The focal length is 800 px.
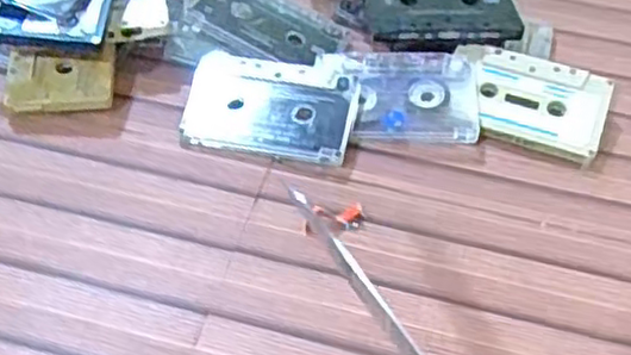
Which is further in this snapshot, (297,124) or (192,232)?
(297,124)

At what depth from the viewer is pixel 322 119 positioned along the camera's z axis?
1.576ft

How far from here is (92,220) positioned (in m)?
0.431

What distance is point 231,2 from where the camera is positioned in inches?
21.53

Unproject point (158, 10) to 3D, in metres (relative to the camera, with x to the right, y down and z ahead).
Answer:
(-0.101, -0.108, 0.516)

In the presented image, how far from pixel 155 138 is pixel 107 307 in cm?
12.7

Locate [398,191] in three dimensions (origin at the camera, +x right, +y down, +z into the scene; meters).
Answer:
(0.048, 0.008, 0.465)

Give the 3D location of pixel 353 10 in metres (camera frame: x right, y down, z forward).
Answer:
(0.027, -0.122, 0.588)

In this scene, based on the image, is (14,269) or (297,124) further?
(297,124)

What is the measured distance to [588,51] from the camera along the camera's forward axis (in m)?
0.595

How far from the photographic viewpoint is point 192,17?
533 millimetres

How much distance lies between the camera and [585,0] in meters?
0.647

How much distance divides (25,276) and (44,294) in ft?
0.053

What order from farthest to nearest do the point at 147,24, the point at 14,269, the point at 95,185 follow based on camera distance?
1. the point at 147,24
2. the point at 95,185
3. the point at 14,269

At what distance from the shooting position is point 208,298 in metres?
0.399

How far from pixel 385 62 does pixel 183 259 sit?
19.1cm

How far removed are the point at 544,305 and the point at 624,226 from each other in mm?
79

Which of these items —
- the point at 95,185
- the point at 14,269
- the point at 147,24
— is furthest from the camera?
the point at 147,24

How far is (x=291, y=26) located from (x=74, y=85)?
0.498 feet

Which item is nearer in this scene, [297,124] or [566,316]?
[566,316]

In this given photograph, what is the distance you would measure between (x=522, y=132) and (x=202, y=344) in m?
0.239

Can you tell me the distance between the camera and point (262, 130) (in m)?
0.477

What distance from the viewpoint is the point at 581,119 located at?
49.8 centimetres
